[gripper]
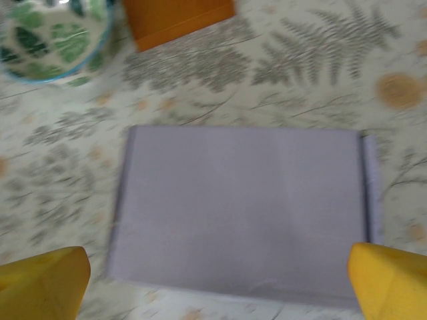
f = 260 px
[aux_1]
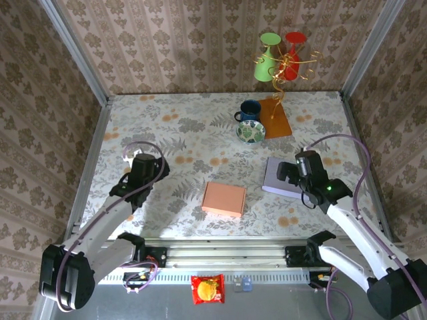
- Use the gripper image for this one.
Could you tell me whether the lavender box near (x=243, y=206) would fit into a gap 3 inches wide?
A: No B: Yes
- A
